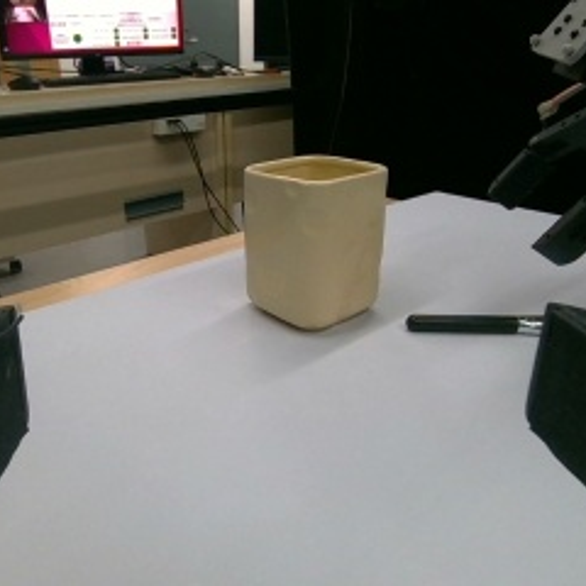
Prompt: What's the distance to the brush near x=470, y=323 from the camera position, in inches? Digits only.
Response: 14.5

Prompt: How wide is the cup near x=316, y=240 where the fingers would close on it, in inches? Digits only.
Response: 3.8

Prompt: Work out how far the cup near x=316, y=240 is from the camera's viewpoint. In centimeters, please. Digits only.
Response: 34.6

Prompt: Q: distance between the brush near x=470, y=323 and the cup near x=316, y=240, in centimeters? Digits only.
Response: 12.6

